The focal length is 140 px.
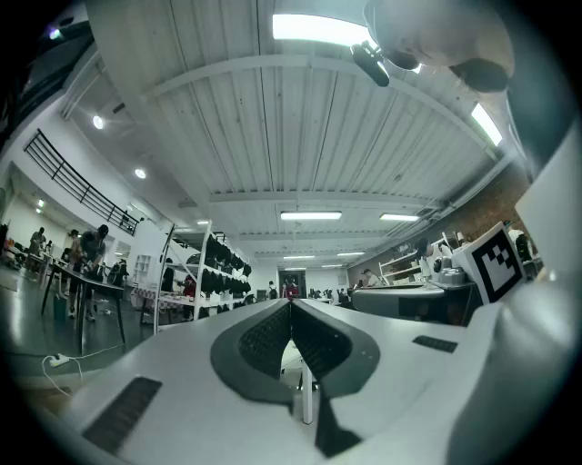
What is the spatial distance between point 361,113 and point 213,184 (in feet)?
8.484

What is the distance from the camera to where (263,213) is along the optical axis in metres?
3.299

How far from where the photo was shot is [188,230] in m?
1.576

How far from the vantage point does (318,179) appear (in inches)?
91.09

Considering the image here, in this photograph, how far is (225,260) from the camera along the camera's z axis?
199.4 centimetres

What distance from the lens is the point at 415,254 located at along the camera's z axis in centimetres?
342.8

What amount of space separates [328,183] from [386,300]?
8.441 feet

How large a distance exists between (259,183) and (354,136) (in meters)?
1.686

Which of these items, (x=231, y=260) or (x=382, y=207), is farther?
(x=382, y=207)

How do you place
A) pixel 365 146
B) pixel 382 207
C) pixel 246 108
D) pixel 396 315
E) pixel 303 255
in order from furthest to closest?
pixel 303 255, pixel 382 207, pixel 365 146, pixel 246 108, pixel 396 315

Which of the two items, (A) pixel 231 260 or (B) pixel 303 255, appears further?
(B) pixel 303 255

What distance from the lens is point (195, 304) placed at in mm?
1175

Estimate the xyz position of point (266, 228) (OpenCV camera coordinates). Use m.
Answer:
(-0.704, -0.141, 4.011)

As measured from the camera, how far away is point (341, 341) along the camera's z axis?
0.060 meters

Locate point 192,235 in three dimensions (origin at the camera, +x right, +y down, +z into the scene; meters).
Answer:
(-1.346, 0.034, 1.650)

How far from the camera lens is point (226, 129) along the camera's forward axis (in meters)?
1.413

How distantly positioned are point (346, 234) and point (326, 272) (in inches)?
92.32

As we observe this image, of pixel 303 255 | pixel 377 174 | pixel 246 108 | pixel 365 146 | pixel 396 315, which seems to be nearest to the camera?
pixel 396 315

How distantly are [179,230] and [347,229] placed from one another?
429.7 cm

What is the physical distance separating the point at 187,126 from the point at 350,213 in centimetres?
369.8

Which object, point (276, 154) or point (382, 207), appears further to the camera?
point (382, 207)

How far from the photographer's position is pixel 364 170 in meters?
2.107

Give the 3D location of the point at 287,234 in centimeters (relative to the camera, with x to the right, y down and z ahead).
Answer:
(-9.5, 5.1, 438.6)
